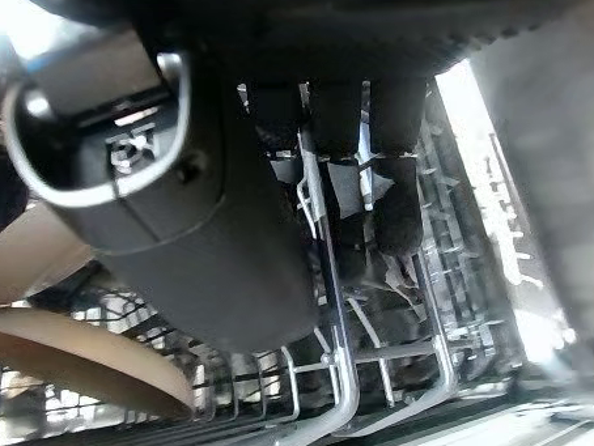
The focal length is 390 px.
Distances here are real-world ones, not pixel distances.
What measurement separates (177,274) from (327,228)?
0.166 ft

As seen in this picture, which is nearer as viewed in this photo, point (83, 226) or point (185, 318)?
point (83, 226)

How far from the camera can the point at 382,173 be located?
11.5 cm

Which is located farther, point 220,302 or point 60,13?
point 220,302

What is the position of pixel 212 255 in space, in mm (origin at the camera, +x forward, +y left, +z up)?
(69, 15, -6)

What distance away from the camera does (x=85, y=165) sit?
5.6cm

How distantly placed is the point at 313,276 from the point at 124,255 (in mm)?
51

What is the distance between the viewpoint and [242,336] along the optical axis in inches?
3.69

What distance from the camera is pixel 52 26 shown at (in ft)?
0.16

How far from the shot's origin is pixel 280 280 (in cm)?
8.6

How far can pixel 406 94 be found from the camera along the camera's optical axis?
0.326ft

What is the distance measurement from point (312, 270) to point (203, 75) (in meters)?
0.06

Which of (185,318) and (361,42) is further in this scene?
(185,318)

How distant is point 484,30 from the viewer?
5.8 centimetres

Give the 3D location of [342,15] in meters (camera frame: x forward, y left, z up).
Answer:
(0.053, -0.006, 0.027)

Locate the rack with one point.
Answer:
[274, 432]

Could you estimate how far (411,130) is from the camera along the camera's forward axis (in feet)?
0.36
